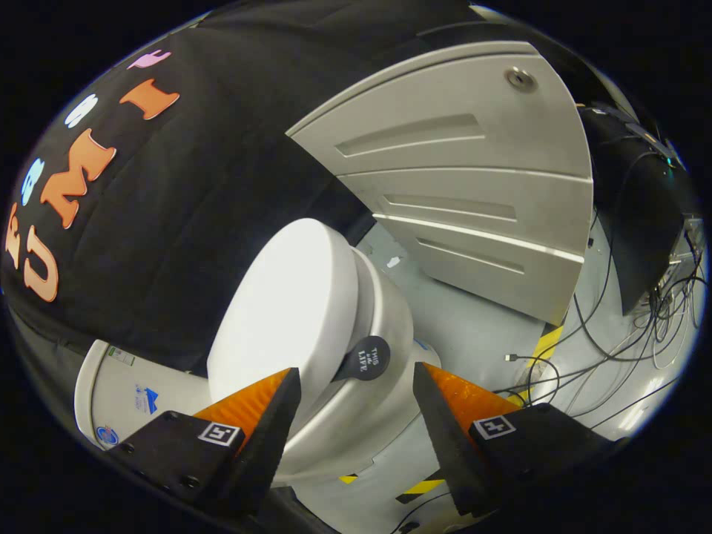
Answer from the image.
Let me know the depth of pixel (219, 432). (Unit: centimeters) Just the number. 6.0
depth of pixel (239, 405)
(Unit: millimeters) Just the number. 92
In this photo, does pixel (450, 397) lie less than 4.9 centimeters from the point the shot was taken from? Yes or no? No
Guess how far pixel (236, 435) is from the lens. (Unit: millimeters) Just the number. 61
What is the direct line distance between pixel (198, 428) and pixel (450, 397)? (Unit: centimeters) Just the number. 11.8
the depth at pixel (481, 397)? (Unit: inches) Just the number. 3.7
